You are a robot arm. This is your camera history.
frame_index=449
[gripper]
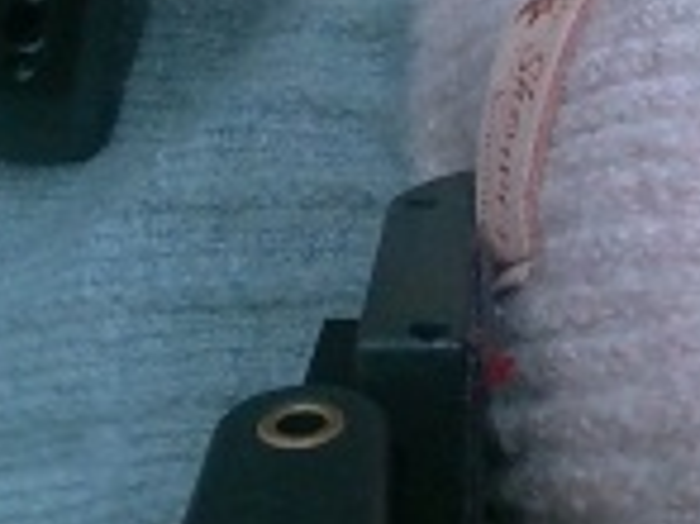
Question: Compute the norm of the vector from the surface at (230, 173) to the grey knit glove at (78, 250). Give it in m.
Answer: 0.022 metres

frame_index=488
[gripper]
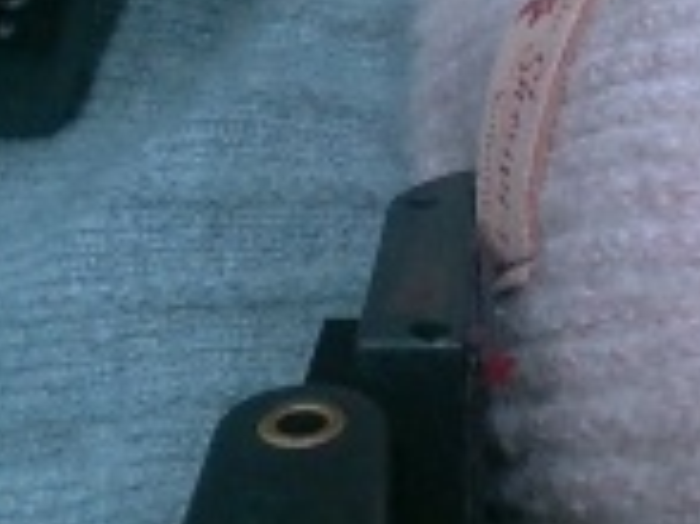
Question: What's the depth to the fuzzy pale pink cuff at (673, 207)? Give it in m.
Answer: 0.081 metres

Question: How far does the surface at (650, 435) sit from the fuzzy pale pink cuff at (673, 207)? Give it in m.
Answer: 0.018 metres

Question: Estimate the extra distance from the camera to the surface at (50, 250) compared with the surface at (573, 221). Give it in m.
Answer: 0.041 metres

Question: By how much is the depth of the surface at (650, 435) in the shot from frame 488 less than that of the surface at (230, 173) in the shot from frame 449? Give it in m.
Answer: 0.053 metres

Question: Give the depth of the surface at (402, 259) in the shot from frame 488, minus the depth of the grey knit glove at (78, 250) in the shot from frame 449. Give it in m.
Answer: -0.047 metres

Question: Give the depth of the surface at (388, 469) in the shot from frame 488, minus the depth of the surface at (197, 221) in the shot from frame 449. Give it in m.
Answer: -0.060 metres

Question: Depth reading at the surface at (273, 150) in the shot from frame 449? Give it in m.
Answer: 0.130 metres

